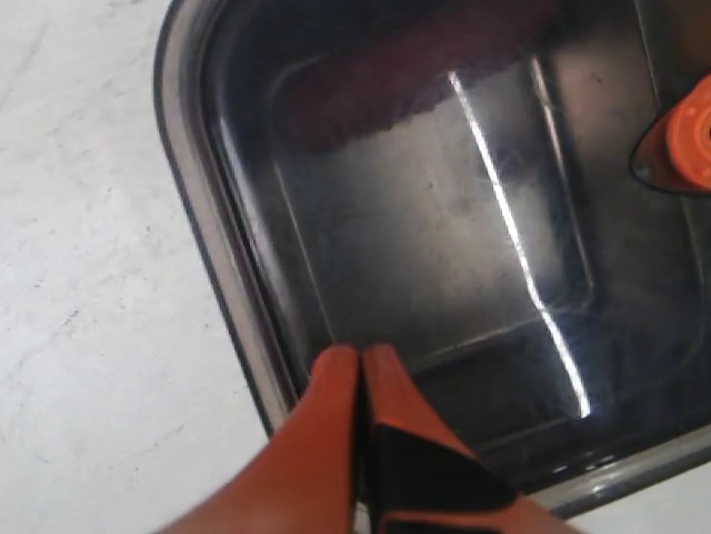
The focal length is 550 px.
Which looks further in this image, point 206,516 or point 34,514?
point 34,514

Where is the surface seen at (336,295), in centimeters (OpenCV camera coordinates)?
(-0.6, 1.9, 19.6)

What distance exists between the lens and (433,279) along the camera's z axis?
0.658ft

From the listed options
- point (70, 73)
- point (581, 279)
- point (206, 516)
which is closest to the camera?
point (206, 516)

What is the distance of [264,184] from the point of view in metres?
0.188

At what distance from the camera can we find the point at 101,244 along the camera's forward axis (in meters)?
0.185

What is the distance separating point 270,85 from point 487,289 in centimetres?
10.6

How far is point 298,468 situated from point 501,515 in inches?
1.02

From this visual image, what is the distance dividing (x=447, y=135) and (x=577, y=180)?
5.2cm

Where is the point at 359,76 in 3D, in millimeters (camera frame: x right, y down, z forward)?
(2, -57, 188)

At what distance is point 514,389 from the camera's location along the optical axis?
205 mm

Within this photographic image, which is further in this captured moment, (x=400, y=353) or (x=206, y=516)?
(x=400, y=353)

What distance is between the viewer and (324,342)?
7.71 inches

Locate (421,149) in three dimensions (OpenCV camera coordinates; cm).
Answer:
(2.4, -3.3, 19.4)

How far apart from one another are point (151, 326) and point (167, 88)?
0.080 m

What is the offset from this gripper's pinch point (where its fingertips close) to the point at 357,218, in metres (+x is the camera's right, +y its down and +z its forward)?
(-0.001, -0.040, 0.074)

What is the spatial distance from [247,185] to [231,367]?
6.5 cm

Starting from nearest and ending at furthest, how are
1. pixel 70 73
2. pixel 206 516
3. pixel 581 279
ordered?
1. pixel 206 516
2. pixel 70 73
3. pixel 581 279

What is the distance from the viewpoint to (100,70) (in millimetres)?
180

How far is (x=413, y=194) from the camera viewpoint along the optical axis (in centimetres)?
19.6

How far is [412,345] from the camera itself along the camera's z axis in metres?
0.202

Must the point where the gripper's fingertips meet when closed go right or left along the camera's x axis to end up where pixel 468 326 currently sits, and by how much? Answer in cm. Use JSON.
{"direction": "right", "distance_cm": 4.1}

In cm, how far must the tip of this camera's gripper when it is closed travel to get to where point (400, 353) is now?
8.4

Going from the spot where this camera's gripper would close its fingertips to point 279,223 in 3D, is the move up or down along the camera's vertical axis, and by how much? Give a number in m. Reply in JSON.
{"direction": "up", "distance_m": 0.038}

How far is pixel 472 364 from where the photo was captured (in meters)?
0.204

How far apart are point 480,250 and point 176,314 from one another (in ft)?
0.364
